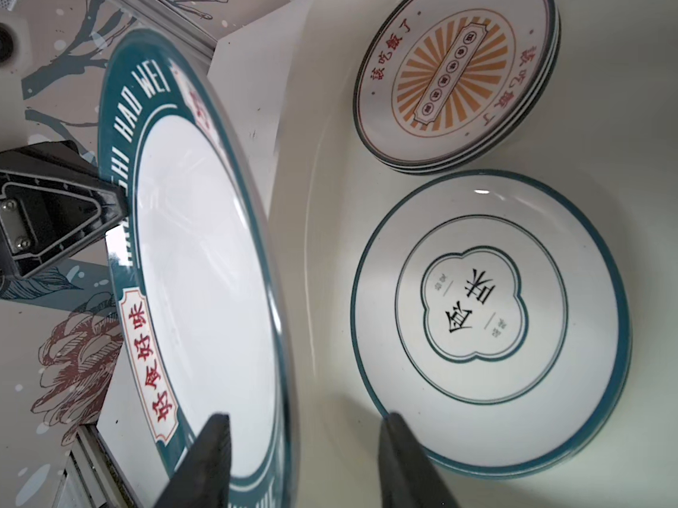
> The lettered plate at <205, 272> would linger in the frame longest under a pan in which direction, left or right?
left
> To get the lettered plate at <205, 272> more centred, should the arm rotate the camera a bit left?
yes
